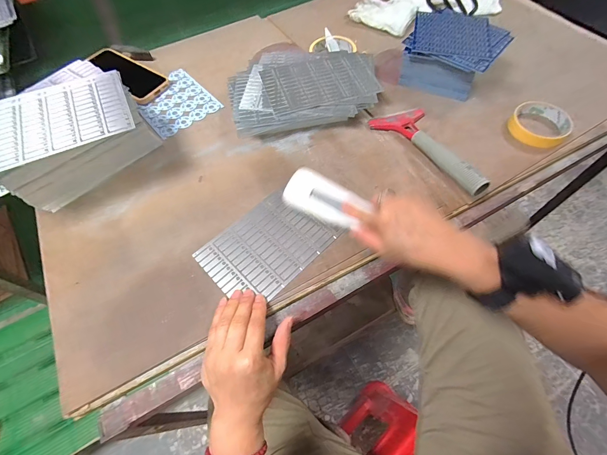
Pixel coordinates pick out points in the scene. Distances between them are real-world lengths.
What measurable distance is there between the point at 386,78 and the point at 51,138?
543 millimetres

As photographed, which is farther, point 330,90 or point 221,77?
point 221,77

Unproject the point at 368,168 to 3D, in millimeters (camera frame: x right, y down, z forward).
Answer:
(103, -94, 472)

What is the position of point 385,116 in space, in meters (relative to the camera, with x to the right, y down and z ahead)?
(0.145, -0.195, 0.524)

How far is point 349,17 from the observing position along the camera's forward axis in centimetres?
68.2

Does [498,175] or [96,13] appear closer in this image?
[498,175]

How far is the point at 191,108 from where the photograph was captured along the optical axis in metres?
0.553

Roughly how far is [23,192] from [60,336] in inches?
8.23

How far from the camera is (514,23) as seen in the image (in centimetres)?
62.9

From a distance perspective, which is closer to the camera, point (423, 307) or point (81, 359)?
point (81, 359)

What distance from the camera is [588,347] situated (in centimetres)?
29.4

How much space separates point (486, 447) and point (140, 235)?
54.6 centimetres

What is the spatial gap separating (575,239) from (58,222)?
5.565ft

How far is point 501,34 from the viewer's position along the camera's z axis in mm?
525

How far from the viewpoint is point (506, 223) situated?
100.2 centimetres

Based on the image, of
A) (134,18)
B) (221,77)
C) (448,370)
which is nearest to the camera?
(448,370)

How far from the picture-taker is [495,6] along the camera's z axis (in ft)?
2.241

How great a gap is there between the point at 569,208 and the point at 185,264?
162.1 centimetres

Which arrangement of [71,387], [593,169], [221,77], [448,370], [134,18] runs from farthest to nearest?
[134,18], [593,169], [221,77], [448,370], [71,387]

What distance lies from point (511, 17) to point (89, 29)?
3.430 feet

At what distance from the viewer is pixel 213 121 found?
531mm

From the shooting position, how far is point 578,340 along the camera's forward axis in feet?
0.969

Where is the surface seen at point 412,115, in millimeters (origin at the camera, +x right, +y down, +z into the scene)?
(191, -197, 522)
